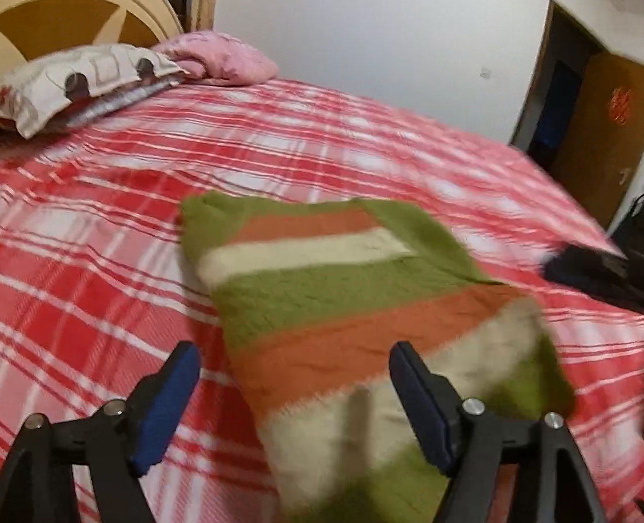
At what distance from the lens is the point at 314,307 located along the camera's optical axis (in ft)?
0.540

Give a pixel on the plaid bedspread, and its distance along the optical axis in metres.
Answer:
(52, 249), 0.187 metres

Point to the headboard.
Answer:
(2, 9)

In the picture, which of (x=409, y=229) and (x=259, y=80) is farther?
(x=259, y=80)

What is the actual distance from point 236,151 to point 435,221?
0.301 meters

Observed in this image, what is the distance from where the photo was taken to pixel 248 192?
0.327m

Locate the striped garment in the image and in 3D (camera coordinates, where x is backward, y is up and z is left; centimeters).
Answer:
(352, 304), at (-17.6, -2.5, -1.8)

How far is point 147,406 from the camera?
0.067m

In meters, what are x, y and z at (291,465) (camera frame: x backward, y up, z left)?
(-0.099, -0.079, 0.010)

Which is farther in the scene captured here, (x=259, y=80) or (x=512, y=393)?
(x=259, y=80)

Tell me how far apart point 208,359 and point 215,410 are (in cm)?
3.3

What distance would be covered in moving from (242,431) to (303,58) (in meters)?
2.071

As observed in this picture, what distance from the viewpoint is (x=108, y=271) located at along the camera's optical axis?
19.2cm

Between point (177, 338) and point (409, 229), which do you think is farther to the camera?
point (409, 229)

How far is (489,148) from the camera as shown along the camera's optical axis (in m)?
1.113

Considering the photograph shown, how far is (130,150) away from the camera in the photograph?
1.200ft

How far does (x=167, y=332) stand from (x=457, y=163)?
0.752 m

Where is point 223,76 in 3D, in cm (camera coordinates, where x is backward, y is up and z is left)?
(-82.8, 60.6, 30.7)

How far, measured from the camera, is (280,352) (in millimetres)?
136

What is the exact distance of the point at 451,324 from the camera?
0.180m
